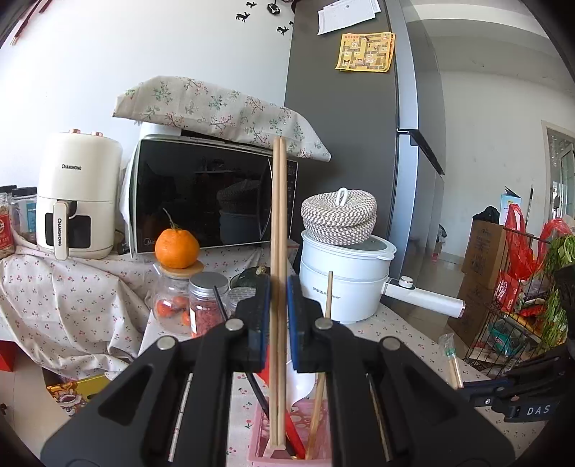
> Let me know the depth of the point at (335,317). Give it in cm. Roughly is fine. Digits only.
45
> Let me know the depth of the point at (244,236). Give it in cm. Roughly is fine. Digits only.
59
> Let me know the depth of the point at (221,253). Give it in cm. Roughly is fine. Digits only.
58
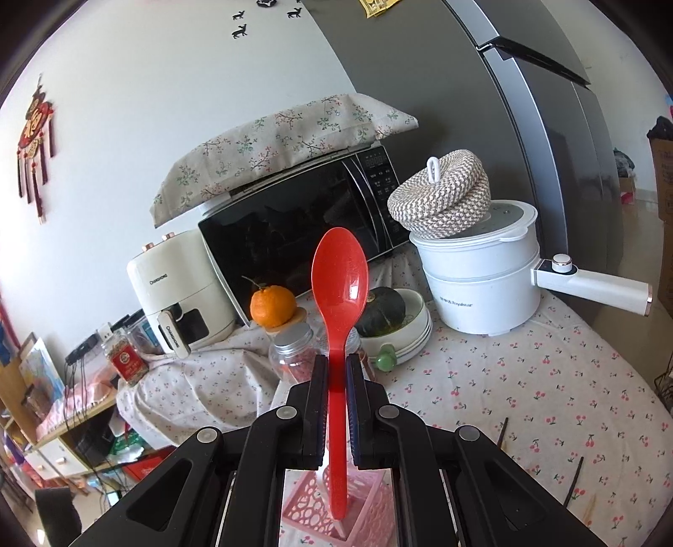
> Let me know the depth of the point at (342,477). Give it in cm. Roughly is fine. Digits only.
10
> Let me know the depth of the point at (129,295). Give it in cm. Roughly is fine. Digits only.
70
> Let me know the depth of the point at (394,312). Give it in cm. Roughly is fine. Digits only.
42
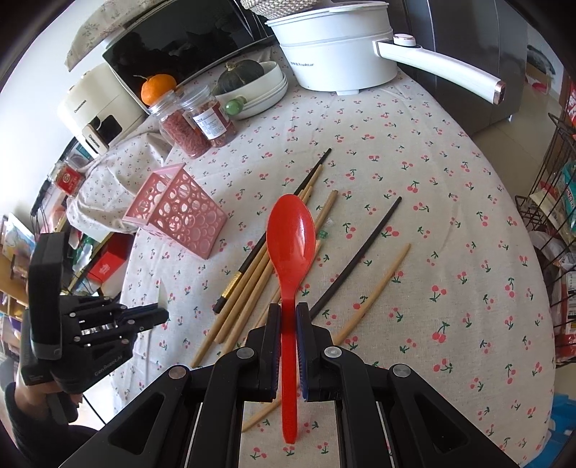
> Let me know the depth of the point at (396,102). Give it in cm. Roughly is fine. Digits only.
28
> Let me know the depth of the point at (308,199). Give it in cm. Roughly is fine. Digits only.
25
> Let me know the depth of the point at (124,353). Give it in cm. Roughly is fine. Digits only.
13
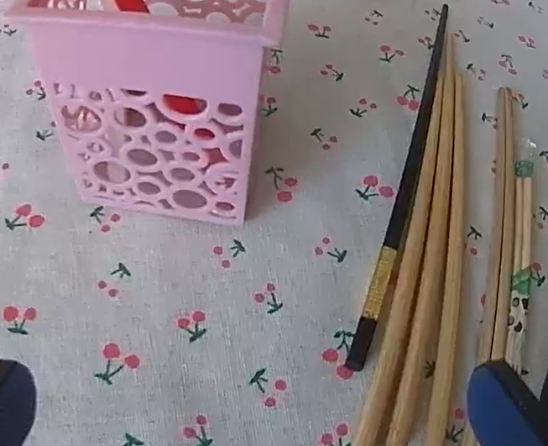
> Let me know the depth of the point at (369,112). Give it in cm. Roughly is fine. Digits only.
25
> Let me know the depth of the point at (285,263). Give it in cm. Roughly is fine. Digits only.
20
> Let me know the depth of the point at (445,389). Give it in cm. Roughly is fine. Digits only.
17
